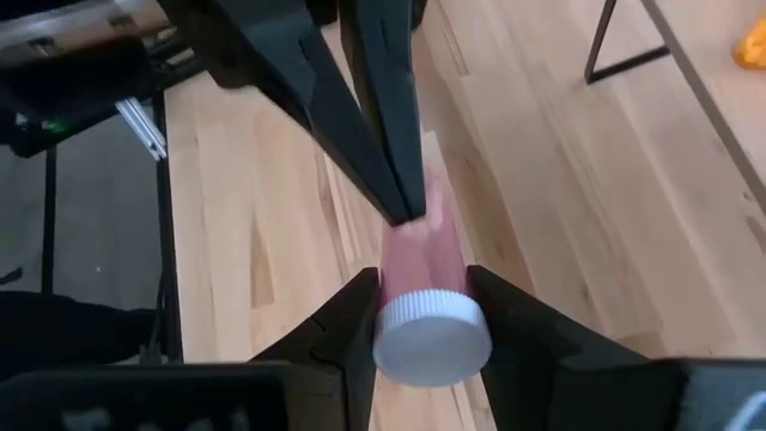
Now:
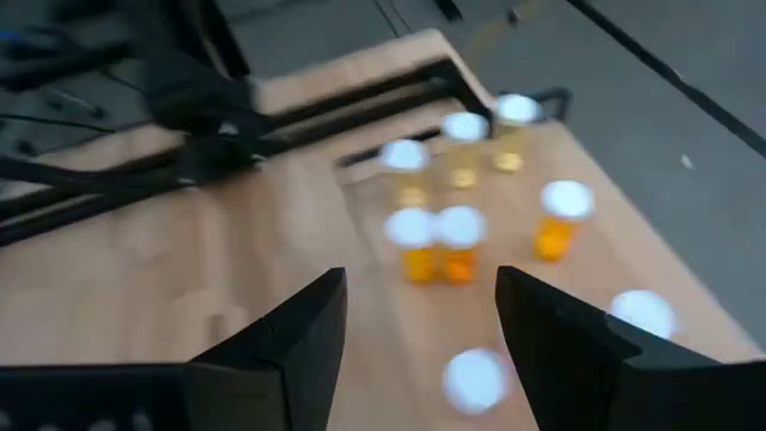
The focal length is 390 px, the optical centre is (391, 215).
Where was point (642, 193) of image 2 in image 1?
out of view
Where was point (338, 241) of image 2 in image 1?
[535, 54]
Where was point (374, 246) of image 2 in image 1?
[677, 27]
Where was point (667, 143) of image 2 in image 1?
out of view
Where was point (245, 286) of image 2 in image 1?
[433, 110]
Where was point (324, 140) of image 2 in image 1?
out of view
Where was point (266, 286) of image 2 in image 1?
[456, 109]
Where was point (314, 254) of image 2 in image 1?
[507, 71]
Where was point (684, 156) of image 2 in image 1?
out of view
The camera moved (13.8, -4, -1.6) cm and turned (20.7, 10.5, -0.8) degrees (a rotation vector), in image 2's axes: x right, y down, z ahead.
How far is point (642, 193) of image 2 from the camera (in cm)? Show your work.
Match in image 1: out of view, so can't triangulate
Depth by eye ~ 143.2 cm
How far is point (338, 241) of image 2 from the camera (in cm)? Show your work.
Match in image 1: (535, 54)
Lens distortion: small
With the camera's turn undone = (535, 54) rotated by (-20.7, -10.5, 0.8) degrees = (451, 208)
Disparity in x = 451 - 338 = 113 px
Pixels from centre = 451 - 391 = 60 px
Depth = (focal length * move right - pixels from centre * move ahead) / disparity = (390 * 13.8 - 60 * (-1.6)) / 113 = (5382 - (-96)) / 113 = 5478 / 113 = 48.5 cm
